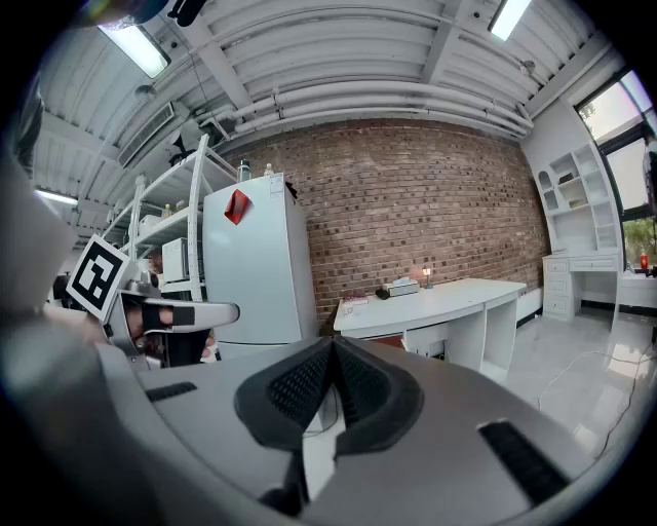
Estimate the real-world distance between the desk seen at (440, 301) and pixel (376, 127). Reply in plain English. Somewhere around 5.6 feet.
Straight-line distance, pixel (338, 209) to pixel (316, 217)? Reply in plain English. About 0.7 feet apart.
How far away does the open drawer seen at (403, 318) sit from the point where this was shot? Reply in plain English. I can't spot any open drawer.
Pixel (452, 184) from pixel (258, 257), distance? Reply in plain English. 5.9 feet
